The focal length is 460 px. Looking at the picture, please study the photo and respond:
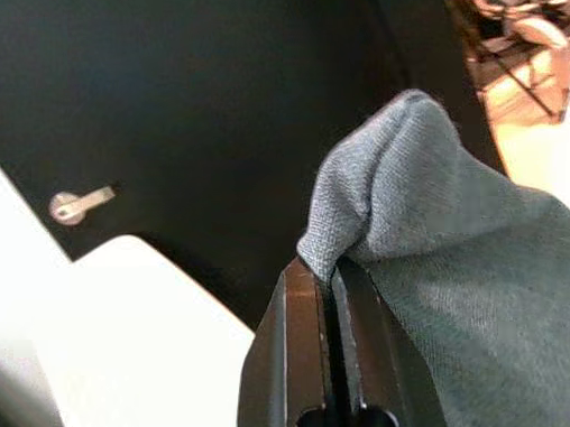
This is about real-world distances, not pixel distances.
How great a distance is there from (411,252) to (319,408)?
0.05 metres

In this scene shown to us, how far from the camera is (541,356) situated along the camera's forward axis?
0.349ft

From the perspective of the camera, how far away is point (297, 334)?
0.259 feet

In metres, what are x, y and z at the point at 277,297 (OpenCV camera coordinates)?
(-0.001, 0.016, 0.088)

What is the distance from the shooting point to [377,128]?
3.78 inches

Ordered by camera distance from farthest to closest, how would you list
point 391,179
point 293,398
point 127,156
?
point 127,156, point 391,179, point 293,398

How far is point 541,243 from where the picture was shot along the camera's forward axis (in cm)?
12.2

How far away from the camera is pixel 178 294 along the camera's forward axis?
2.611 ft

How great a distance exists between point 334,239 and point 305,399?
0.04m

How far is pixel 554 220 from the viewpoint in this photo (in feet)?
0.41

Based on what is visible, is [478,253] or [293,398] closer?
[293,398]

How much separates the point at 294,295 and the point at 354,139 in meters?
0.04

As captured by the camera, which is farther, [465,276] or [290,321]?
[465,276]

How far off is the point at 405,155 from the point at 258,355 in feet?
0.16

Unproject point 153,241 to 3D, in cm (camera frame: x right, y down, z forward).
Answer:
(-26.1, 5.5, 90.0)

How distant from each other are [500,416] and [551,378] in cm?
1.6

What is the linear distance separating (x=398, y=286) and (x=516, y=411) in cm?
3.7

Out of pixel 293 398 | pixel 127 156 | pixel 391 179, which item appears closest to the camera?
pixel 293 398

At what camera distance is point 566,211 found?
0.427 feet

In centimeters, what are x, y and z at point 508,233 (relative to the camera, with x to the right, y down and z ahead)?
(5.9, 0.5, 12.1)

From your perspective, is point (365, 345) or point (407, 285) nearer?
point (365, 345)

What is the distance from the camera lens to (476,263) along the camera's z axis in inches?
4.49

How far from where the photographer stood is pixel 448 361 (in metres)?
0.10
